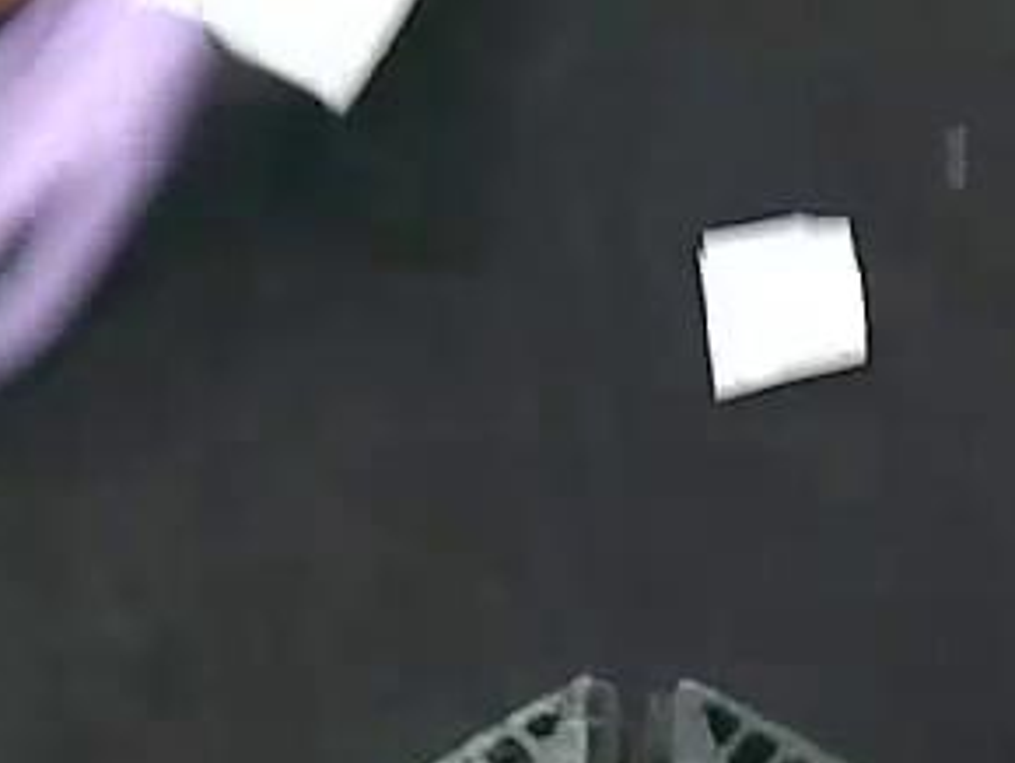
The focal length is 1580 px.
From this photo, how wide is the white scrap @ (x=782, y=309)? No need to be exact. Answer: 23 millimetres or so.
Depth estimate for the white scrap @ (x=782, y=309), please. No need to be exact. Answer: Close to 220 millimetres.
